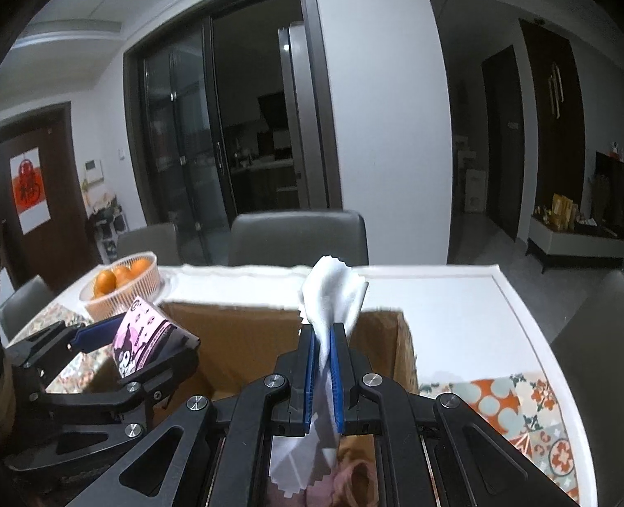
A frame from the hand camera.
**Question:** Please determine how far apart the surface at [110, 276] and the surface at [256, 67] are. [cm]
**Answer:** 351

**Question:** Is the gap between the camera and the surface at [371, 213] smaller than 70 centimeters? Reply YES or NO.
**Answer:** NO

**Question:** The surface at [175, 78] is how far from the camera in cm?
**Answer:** 127

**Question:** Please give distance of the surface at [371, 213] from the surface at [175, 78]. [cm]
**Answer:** 164

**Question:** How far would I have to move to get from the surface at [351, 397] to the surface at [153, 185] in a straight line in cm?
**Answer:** 216

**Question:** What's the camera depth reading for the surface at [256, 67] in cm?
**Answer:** 279

